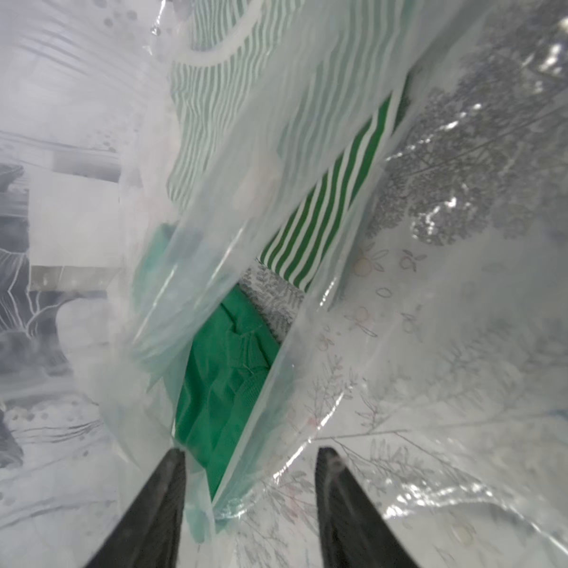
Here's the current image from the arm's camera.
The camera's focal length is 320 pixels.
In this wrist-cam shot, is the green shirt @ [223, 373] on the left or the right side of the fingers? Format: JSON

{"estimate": "left"}

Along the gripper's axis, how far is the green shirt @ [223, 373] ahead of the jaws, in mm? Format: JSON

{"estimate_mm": 160}

